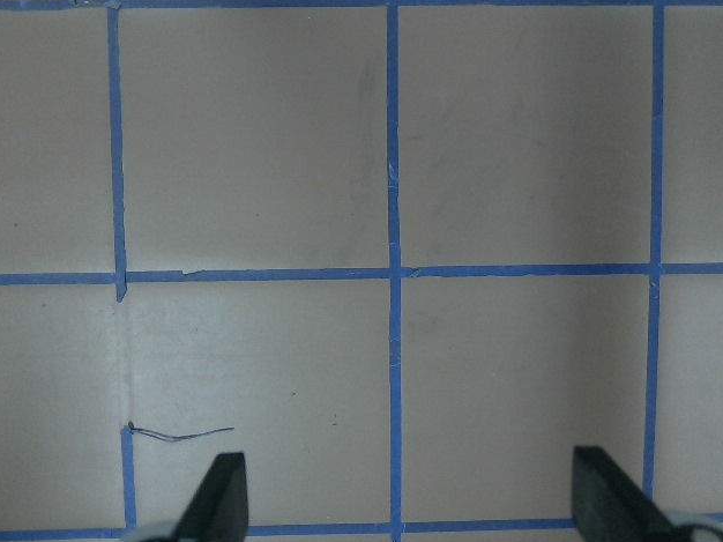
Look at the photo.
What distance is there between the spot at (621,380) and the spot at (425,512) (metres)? 0.219m or so.
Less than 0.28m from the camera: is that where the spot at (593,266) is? No
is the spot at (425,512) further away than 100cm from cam No
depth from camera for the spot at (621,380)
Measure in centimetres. That's 49.5cm.
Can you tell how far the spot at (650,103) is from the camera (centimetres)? Somewhere near 47.4cm.
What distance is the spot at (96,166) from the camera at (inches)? Approximately 18.6in.
